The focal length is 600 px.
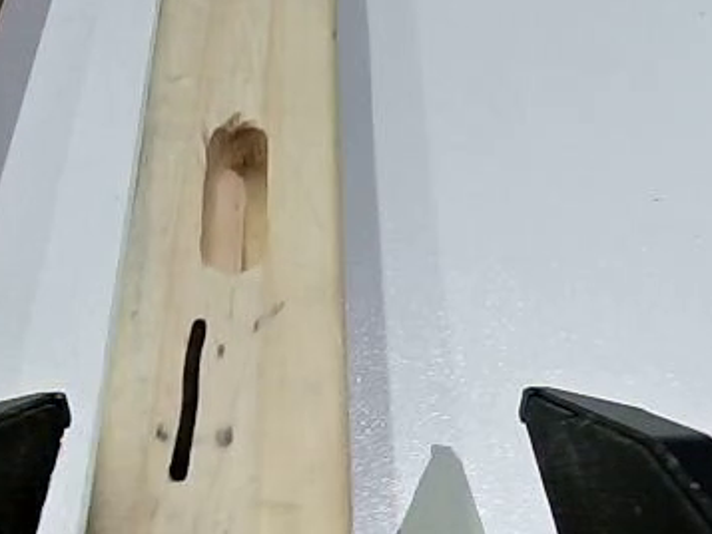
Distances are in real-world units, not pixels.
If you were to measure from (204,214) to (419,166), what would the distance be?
6.6cm

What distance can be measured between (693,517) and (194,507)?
61 mm

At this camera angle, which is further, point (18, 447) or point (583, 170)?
point (583, 170)

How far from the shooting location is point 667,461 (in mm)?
68

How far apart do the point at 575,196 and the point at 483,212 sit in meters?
0.024

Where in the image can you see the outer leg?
(242, 267)

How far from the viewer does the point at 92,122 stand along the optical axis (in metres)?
0.164

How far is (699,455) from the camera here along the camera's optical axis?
68 millimetres

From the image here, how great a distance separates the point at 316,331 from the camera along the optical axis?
0.099m

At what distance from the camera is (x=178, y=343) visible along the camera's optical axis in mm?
97

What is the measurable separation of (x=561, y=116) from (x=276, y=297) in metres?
0.110

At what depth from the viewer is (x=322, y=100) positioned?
13.0 cm

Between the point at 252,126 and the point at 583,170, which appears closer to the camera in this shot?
the point at 252,126

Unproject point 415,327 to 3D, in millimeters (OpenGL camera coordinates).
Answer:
(13, -14, -138)

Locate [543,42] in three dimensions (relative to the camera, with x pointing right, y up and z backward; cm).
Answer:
(5.1, 6.1, -19.3)

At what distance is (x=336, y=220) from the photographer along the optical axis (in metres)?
0.114

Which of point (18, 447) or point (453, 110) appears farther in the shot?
point (453, 110)

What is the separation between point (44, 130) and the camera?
0.524 ft
